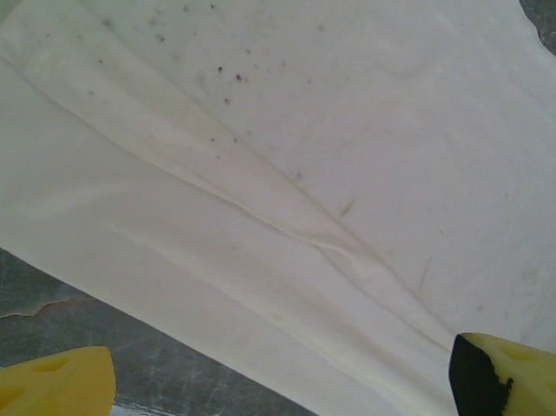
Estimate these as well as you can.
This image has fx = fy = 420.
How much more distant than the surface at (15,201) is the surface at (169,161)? 2.9 centimetres
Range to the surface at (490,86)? 31.8 centimetres
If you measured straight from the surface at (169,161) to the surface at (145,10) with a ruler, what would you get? 7.3 centimetres
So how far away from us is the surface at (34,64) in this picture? 17.8 centimetres
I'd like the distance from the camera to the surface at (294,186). 24.4 centimetres
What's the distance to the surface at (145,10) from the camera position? 19.7 centimetres
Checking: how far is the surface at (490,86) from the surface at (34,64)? 30.4 centimetres
